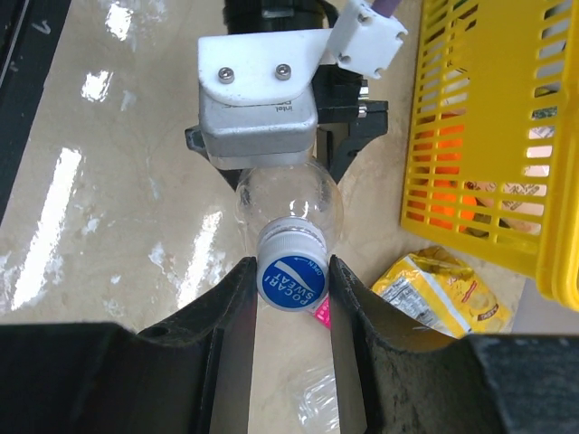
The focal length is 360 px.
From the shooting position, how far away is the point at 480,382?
0.112 feet

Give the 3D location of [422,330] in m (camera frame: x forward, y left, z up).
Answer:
(0.075, -0.026, -0.023)

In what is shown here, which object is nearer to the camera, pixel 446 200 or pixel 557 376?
pixel 557 376

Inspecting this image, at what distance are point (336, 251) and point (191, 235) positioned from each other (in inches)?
7.01

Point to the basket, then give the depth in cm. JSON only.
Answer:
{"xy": [470, 136], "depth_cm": 35.6}

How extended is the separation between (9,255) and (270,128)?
1.115ft

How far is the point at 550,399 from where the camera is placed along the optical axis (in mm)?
30

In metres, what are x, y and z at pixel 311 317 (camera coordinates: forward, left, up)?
(0.449, -0.019, -0.120)

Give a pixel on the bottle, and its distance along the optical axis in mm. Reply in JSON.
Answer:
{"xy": [289, 201], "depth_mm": 162}

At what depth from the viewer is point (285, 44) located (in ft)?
0.423

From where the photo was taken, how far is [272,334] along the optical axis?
433 mm

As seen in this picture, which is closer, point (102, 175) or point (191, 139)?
point (191, 139)

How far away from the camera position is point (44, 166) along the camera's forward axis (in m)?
0.335

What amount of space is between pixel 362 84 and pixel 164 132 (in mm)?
290

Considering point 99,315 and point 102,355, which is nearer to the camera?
point 102,355

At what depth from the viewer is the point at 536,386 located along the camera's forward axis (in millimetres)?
31

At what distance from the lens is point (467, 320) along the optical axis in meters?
0.507

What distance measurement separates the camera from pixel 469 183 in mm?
363

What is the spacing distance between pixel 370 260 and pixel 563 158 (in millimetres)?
257
